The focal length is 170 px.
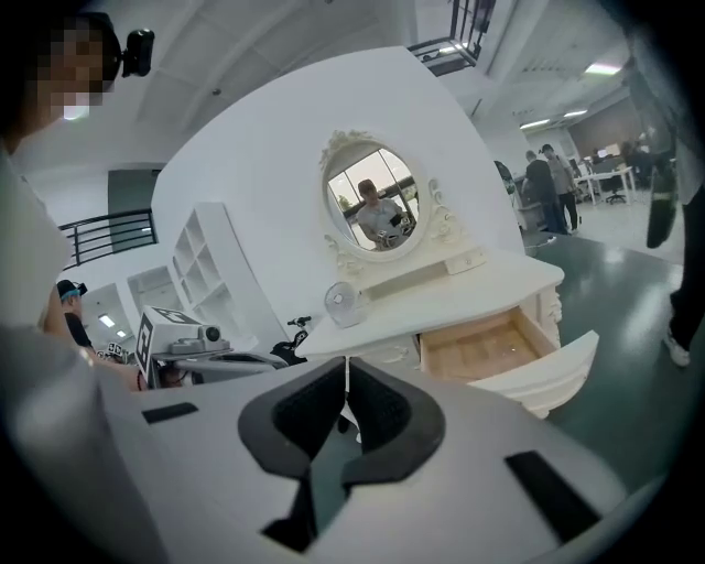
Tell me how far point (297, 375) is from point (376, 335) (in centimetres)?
46.8

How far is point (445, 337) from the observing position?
0.500m

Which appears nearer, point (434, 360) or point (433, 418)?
point (433, 418)

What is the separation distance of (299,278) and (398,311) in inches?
28.47

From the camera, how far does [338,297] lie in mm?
660

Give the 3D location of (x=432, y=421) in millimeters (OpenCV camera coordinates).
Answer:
(30, 54, 47)

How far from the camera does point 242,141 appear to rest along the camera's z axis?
90.3 centimetres

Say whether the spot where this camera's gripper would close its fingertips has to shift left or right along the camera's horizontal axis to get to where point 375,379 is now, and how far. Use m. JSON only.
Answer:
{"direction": "right", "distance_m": 0.020}

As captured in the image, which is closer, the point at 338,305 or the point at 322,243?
the point at 338,305

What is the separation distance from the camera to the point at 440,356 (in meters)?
0.463

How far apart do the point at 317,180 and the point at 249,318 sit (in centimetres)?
102.7

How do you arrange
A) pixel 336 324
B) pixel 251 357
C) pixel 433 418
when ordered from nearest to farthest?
1. pixel 433 418
2. pixel 251 357
3. pixel 336 324

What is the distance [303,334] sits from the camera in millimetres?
900

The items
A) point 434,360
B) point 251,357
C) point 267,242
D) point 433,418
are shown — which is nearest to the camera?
point 433,418

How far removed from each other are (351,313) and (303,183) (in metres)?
0.786

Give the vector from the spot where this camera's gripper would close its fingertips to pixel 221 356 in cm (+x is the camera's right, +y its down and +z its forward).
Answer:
(-13.4, 3.2, 3.7)

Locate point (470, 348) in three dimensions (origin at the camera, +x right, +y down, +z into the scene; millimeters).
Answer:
(364, 215, 421)

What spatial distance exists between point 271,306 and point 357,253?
0.852 m

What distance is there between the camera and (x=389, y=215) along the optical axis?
801 mm

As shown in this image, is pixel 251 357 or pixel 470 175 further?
pixel 470 175

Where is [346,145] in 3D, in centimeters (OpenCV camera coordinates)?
(-2.6, -67.1, 71.4)

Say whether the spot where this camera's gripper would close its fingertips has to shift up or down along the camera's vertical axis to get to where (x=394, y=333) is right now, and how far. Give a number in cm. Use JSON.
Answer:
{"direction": "down", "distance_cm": 11.8}

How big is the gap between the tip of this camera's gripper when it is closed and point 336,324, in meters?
0.615

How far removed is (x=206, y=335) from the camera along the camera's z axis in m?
0.150

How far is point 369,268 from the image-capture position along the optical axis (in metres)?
0.884

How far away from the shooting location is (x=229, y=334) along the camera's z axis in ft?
4.673

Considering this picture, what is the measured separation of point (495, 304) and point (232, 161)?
68.94 inches
